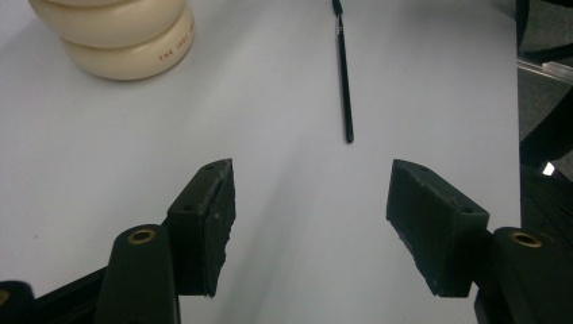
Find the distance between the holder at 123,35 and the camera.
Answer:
19.6 cm
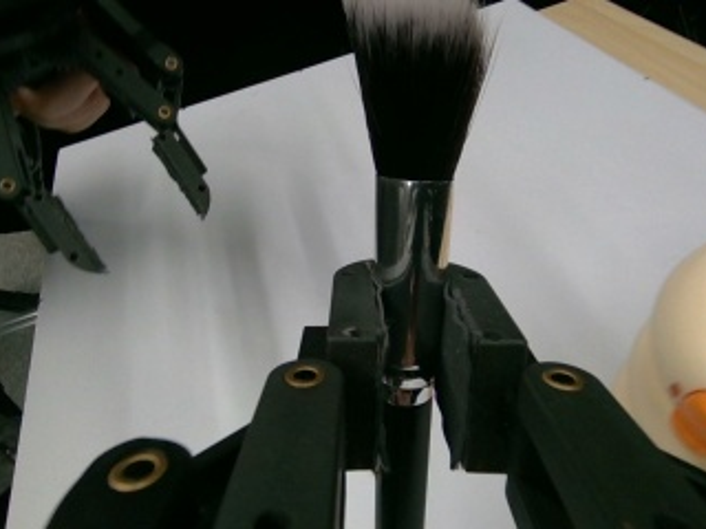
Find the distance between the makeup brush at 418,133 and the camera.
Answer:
8.0 cm
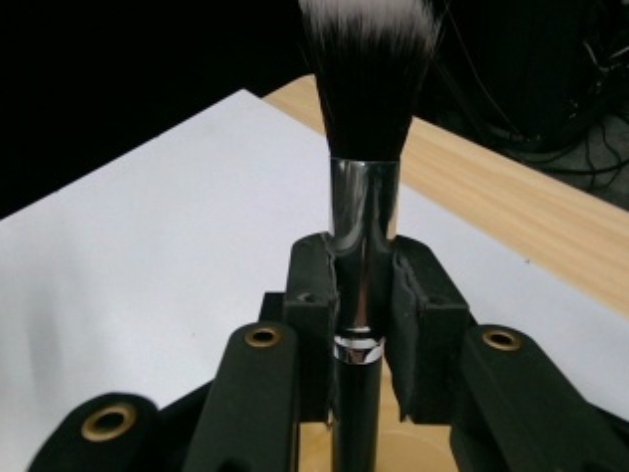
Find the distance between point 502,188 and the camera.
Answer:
36.2 cm
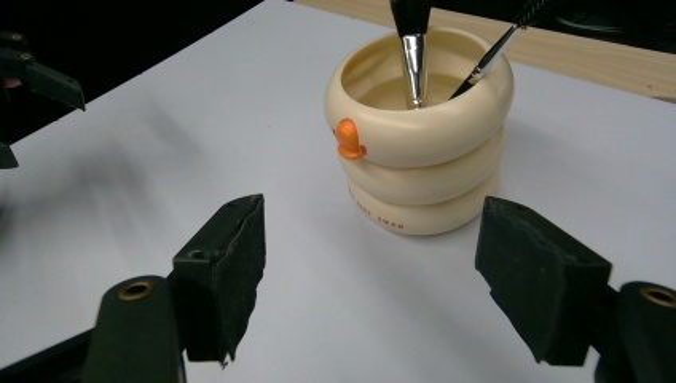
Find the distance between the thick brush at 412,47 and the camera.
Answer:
20.2 cm
